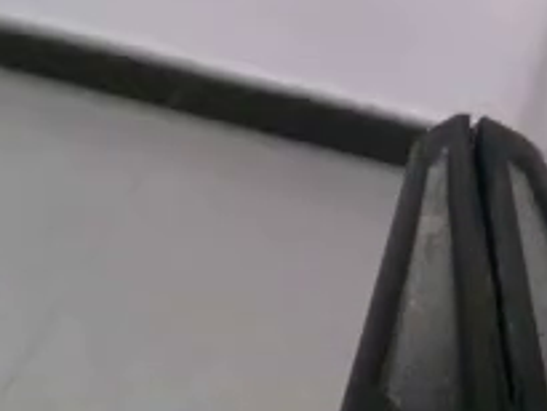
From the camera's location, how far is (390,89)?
959mm

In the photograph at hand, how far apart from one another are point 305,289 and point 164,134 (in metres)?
0.26

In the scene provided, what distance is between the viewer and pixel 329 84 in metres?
0.98

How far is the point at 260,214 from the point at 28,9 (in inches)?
14.44

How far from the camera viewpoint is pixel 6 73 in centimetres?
107.5

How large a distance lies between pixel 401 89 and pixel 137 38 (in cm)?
30.8

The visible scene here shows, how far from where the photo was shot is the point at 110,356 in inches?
33.31

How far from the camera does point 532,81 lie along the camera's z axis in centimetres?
89.2

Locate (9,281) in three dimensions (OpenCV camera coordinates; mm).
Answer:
(-259, 75, 899)

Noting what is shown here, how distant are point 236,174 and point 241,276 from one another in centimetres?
13.2

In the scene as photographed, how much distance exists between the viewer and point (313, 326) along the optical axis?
2.816 feet

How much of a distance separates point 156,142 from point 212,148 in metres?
0.06

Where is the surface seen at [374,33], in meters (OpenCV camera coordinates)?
(0.107, -0.184, 0.914)

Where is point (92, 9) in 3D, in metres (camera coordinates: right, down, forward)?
(-0.203, -0.221, 1.005)

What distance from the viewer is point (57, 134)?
39.92 inches

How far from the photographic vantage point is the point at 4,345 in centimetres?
85.5

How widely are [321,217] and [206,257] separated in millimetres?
129

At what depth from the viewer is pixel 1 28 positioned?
1041mm
